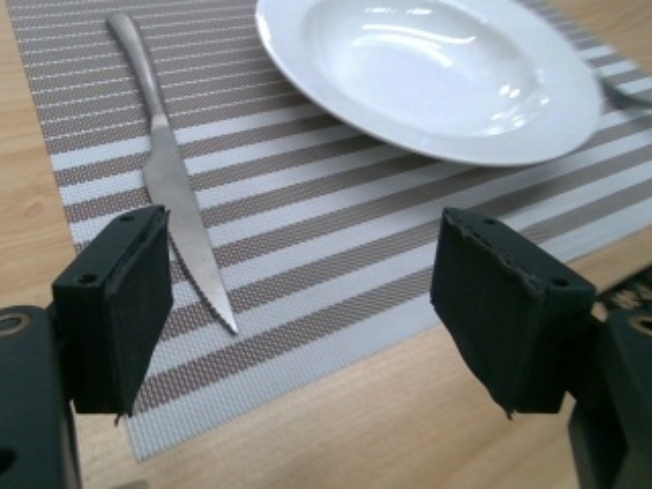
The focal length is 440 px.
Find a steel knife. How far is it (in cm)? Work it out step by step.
Position in the image: (170, 174)
Endpoints: (146, 183), (187, 170)
Apparent size = sqrt((187 - 146)^2 + (183 - 170)^2) = 43 px
True size ≈ 2.1 cm
Distance = focal length * true size / apparent size = 440 * 2.1 / 43 = 21.5 cm
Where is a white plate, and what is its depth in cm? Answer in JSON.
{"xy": [435, 72], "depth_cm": 29.9}
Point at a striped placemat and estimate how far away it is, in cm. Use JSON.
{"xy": [331, 233], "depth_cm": 21.4}
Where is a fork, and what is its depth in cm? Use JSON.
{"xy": [622, 98], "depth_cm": 32.4}
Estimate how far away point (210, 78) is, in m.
0.270
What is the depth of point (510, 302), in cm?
8.0
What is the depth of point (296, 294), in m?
0.193
